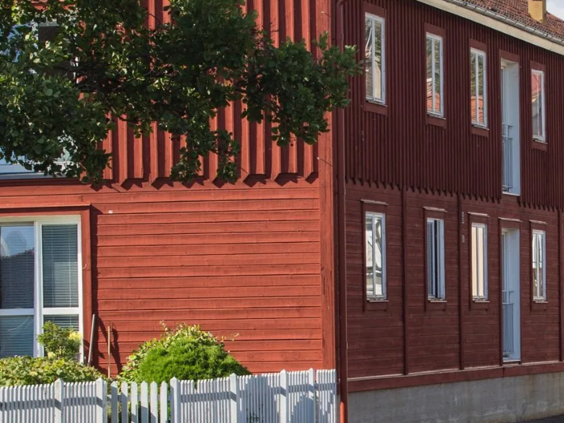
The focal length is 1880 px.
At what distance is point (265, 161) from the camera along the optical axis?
84.9 ft

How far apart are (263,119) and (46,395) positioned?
384 centimetres

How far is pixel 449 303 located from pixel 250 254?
4915 millimetres

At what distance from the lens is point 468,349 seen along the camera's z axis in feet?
100

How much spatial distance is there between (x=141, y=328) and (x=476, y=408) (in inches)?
274

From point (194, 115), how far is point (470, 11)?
541 inches

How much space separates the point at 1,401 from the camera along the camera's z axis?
63.9ft

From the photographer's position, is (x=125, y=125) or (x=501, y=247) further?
(x=501, y=247)

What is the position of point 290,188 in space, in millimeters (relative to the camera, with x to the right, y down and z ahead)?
(112, -314, 25794)

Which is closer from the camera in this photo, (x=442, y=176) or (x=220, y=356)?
(x=220, y=356)

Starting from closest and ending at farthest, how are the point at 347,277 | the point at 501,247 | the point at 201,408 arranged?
the point at 201,408, the point at 347,277, the point at 501,247

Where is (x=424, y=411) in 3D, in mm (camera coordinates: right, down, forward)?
(2169, 3053, 28649)

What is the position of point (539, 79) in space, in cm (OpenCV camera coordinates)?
(468, -240, 3415)

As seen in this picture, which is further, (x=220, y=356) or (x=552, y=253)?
(x=552, y=253)

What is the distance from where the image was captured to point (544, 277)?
34.1 m

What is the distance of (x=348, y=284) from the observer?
2591 centimetres

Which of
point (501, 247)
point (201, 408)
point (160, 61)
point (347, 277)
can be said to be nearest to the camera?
point (160, 61)

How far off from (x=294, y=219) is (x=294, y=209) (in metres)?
0.14

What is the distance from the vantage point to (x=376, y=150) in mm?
27222

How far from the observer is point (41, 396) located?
65.9 feet

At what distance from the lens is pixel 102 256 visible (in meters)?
26.8

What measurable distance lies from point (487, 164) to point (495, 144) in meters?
0.56

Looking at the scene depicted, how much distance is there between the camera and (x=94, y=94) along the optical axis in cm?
1769
